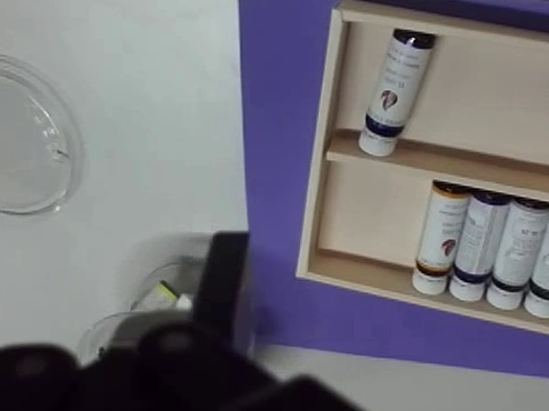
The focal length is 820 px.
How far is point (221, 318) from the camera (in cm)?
12.5
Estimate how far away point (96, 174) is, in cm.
55.3
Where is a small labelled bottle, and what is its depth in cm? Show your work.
Location: (409, 48)
Edges: (375, 154), (416, 31)
Apparent size = sqrt((416 - 375)**2 + (154 - 31)**2) = 130 px
Physical size ~ 7.7 cm
Depth = focal length * physical size / apparent size = 820 * 7.7 / 130 = 48.6 cm
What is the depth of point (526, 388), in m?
0.567
